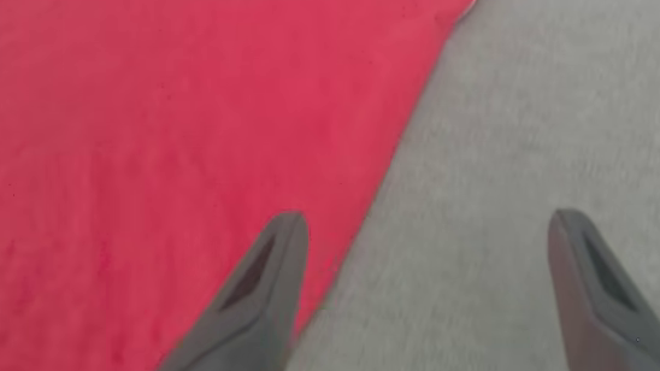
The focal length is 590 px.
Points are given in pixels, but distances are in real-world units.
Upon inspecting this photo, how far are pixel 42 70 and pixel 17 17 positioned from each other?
0.157 ft

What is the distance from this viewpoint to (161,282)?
0.25 metres

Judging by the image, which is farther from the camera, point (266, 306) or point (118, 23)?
point (118, 23)

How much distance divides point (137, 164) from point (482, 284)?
0.16 meters

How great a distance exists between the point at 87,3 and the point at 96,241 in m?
0.15

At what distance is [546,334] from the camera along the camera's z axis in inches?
8.69

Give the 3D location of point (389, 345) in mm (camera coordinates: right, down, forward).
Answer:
(23, 59, 230)

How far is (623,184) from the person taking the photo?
0.24 m

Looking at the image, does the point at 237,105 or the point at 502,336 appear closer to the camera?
the point at 502,336

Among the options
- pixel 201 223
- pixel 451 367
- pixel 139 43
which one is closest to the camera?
pixel 451 367

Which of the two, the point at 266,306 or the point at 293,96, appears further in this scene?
the point at 293,96

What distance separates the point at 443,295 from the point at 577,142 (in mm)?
93

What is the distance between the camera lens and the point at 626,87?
10.55 inches

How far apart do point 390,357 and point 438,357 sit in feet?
0.06

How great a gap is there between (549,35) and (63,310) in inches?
9.91

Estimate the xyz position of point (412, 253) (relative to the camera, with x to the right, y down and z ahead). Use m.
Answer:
(0.034, 0.027, 0.243)

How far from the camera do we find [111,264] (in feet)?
0.86

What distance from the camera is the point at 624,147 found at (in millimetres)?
251

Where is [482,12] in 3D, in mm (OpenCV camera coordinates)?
(81, -92, 303)

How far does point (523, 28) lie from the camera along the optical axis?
0.29m

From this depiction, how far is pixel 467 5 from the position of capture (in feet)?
0.98

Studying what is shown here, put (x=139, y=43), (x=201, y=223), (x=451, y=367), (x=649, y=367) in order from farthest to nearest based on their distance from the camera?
(x=139, y=43), (x=201, y=223), (x=451, y=367), (x=649, y=367)

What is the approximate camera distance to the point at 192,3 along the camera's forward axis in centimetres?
33.1
